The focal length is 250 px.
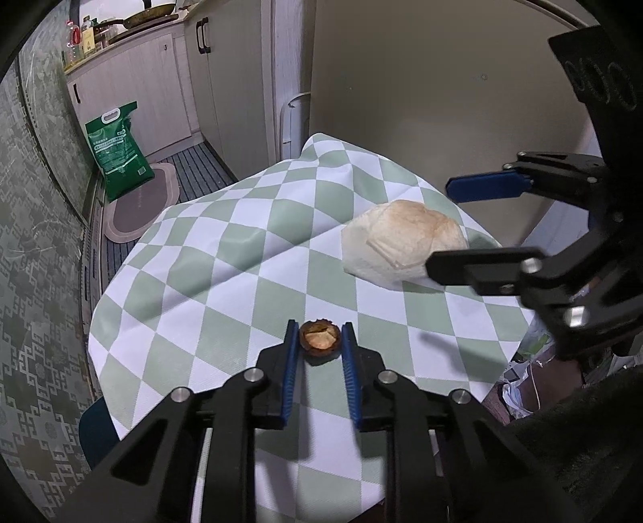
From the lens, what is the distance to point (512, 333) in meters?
0.11

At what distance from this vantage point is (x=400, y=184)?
187 millimetres

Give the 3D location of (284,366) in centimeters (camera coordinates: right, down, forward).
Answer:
(-1.3, 3.7, 8.5)

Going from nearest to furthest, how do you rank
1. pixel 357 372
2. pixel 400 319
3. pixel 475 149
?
1. pixel 357 372
2. pixel 400 319
3. pixel 475 149

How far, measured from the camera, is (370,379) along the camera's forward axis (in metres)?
0.08

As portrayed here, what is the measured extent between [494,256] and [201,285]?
0.489 feet

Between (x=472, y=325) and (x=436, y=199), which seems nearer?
(x=472, y=325)

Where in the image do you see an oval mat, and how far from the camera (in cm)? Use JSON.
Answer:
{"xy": [141, 205], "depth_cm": 81.8}

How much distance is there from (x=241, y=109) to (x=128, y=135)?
76.1 centimetres

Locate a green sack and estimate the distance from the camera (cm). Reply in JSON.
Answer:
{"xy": [121, 155], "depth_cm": 75.5}

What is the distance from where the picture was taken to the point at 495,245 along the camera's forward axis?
0.16 m

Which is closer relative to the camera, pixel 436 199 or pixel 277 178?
pixel 436 199

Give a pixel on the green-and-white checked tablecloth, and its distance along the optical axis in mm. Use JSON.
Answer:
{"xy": [225, 258], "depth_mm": 142}

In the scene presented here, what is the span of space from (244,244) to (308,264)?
41 mm

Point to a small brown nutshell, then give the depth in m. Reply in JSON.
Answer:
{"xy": [320, 342], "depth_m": 0.116}

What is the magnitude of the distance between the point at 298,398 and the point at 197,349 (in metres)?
0.06

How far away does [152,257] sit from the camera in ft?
0.46

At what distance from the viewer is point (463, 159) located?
221 millimetres

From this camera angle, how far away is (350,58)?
10.11 inches

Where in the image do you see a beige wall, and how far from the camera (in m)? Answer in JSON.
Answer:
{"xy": [442, 101], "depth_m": 0.198}

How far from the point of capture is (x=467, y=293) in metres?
0.14

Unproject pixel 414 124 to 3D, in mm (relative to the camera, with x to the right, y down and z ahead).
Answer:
(118, -174, 251)
